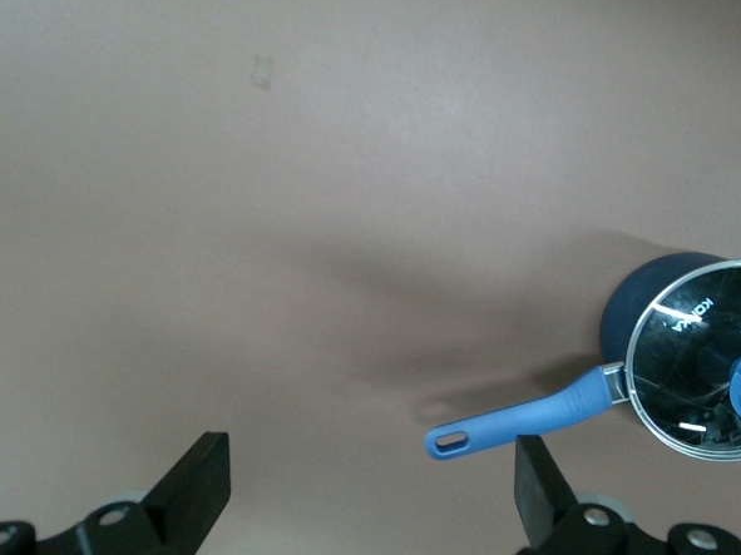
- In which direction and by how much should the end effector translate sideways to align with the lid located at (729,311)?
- right: 10.3 inches
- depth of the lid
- approx. 14.7 inches
